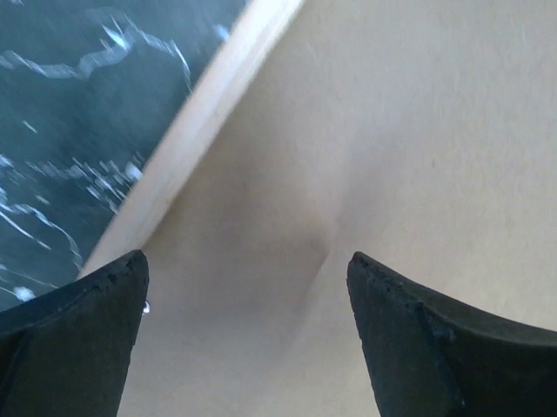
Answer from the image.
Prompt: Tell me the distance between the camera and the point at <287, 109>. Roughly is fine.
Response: 0.15 metres.

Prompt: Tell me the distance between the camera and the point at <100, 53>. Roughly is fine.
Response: 0.14 metres.

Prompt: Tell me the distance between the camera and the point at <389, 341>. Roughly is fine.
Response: 0.11 metres.

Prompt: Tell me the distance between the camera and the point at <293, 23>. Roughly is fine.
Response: 0.15 metres.

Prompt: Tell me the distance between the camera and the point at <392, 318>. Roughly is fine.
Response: 0.10 metres.

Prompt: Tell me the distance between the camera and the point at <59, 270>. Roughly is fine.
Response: 0.16 metres.

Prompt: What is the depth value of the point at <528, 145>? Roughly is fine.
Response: 0.19 metres.

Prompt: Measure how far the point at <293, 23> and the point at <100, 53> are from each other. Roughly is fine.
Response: 0.08 metres.

